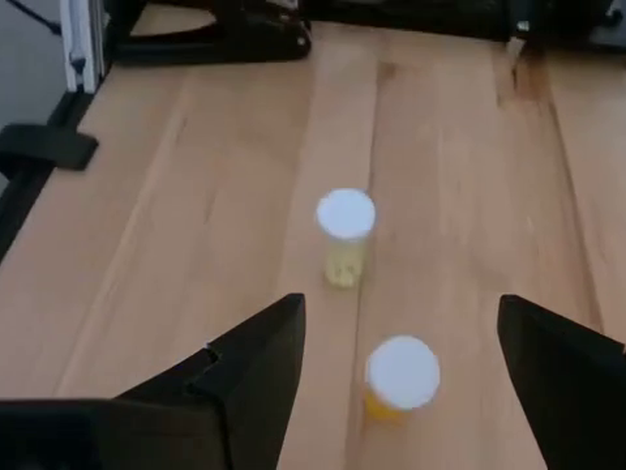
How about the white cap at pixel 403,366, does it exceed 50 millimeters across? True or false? False.
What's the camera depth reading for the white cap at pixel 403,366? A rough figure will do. 157 millimeters.
